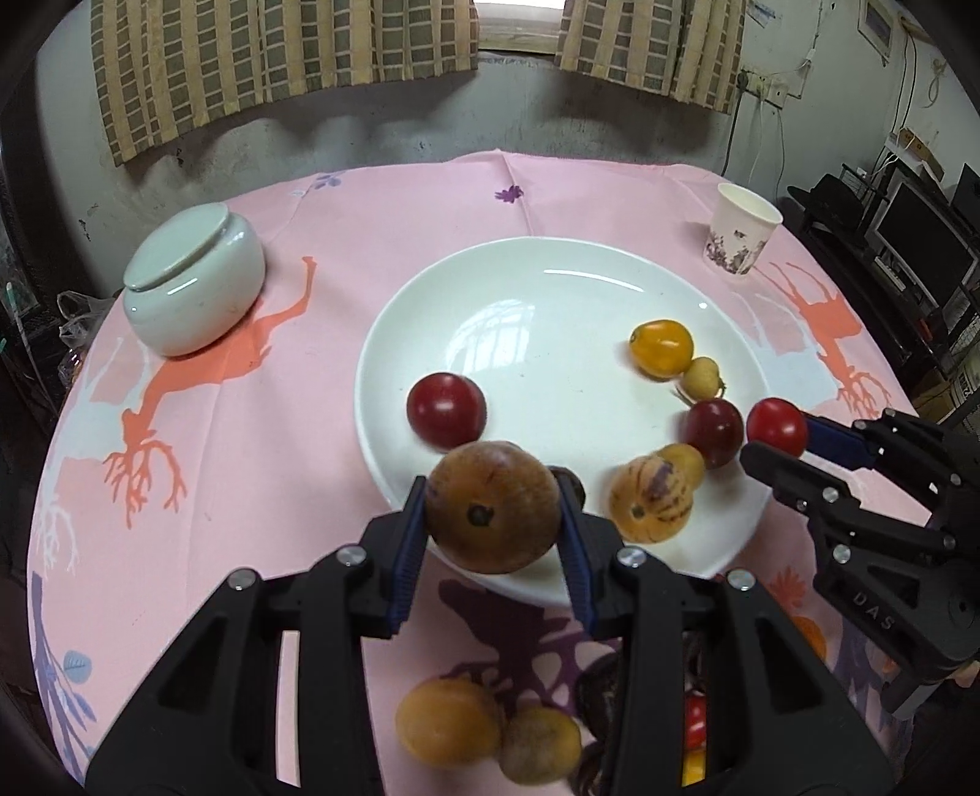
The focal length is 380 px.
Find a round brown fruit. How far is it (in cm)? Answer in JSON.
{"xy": [493, 507], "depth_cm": 9.4}
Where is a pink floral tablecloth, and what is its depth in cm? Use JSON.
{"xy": [245, 429], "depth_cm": 20.0}
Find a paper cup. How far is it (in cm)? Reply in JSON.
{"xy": [740, 236], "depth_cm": 27.4}
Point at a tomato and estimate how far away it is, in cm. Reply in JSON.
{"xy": [776, 426], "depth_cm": 12.6}
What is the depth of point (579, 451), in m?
0.20
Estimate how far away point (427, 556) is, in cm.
16.7
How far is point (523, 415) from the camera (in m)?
0.22
